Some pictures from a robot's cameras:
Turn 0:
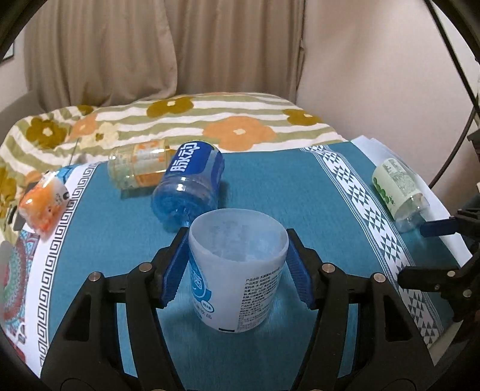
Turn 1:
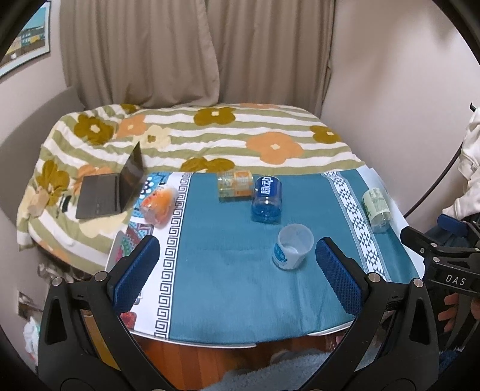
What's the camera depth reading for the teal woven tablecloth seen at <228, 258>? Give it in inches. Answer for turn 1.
roughly 13.1in
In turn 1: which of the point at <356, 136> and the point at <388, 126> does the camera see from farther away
the point at <356, 136>
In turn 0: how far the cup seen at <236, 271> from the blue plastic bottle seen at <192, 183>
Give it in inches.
roughly 3.7in
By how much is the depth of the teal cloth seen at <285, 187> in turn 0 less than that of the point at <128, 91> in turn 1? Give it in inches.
36.5in
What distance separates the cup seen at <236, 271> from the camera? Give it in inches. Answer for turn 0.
roughly 3.3in
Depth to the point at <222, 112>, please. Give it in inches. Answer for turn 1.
roughly 44.8in
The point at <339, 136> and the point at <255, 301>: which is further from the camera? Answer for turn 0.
the point at <339, 136>
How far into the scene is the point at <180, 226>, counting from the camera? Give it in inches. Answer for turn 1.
roughly 14.9in
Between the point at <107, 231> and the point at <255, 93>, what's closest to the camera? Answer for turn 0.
the point at <107, 231>
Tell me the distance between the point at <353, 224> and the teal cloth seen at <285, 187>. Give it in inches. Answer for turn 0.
roughly 4.3in
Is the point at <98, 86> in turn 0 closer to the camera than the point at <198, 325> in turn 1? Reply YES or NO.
NO
